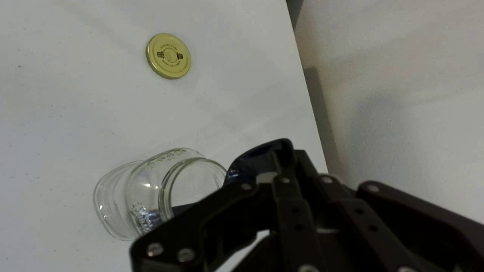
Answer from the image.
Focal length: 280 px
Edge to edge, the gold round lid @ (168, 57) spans 7 cm.
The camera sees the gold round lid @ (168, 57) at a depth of 39 cm.
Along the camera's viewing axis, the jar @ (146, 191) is 32 cm out.
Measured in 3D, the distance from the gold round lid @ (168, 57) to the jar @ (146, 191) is 19 cm.
